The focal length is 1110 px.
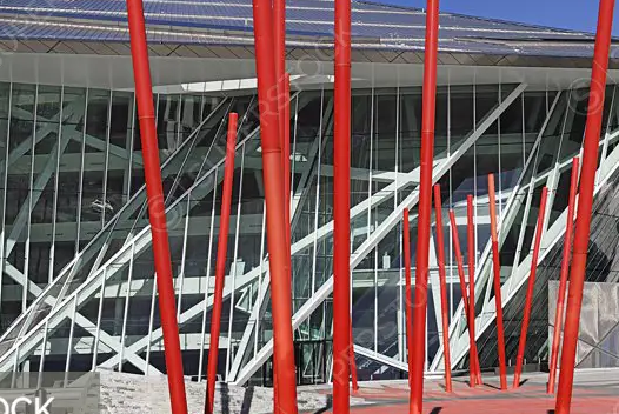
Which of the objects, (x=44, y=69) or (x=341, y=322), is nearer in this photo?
(x=341, y=322)

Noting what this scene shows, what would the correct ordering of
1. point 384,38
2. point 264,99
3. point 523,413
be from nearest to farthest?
1. point 264,99
2. point 523,413
3. point 384,38

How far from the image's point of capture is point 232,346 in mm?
32626

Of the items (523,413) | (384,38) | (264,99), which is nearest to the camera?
(264,99)

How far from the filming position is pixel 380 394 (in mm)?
27850

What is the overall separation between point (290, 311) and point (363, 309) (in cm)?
2331

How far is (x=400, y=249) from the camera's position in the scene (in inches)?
1365

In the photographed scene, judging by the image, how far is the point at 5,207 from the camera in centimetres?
3231

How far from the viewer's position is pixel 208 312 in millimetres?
32862

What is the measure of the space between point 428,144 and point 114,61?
16.8 m

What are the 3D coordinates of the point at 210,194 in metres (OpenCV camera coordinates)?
(-2.91, -0.37, 32.83)

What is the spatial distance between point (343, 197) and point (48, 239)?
21.6 m

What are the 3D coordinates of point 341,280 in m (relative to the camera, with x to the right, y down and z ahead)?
(0.36, 0.82, 12.48)

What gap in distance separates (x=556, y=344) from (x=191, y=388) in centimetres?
942

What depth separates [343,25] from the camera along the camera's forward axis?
1203cm

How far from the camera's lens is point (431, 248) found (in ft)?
117

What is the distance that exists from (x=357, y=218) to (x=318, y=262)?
6.47 feet

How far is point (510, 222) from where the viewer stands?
3538cm

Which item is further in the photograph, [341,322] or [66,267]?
[66,267]

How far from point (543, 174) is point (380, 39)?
8286 mm

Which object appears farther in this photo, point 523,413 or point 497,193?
point 497,193

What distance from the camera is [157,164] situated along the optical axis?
13.1 m

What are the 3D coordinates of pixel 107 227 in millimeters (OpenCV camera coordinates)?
(-5812, 583, 32431)
